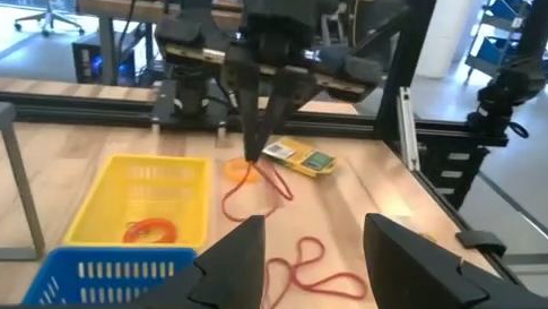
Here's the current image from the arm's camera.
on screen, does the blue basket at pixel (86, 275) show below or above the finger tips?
In the picture, the blue basket at pixel (86, 275) is below the finger tips.
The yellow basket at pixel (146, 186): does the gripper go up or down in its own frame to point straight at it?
It's down in the gripper's frame.
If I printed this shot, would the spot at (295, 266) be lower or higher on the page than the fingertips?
In the shot, the spot at (295, 266) appears lower than the fingertips.
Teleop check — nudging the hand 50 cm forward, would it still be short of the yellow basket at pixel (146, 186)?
nope
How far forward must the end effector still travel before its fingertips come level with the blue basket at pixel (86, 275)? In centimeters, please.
Roughly 15.1 cm ahead of the tips.
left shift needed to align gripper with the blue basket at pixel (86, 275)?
yep
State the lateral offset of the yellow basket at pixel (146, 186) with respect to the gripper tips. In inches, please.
Best guess: 7.0 in left.
